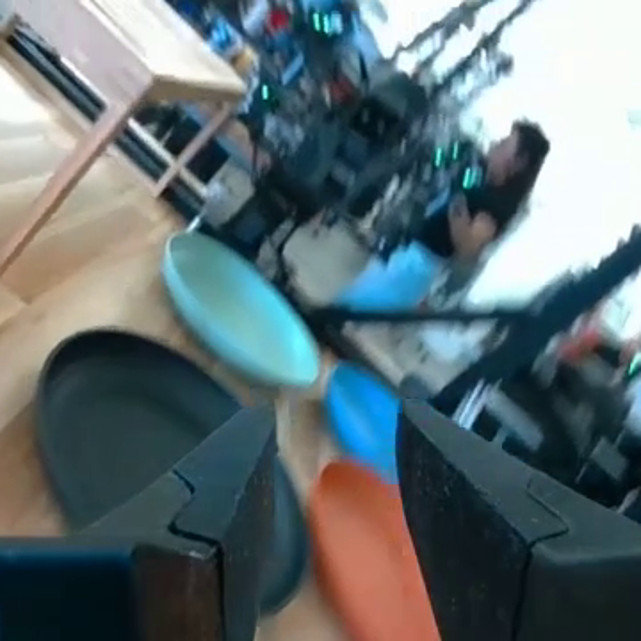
Input: need to line up on the orange plate located at x=369, y=576, how much each way
Output: 0.047 m to the right, 0.273 m down
Input: how much further forward from fingertips to the orange plate located at x=369, y=576
Output: roughly 0.250 m
Input: left/right distance from the fingertips to the black plate located at x=132, y=403
Output: 0.114 m to the left
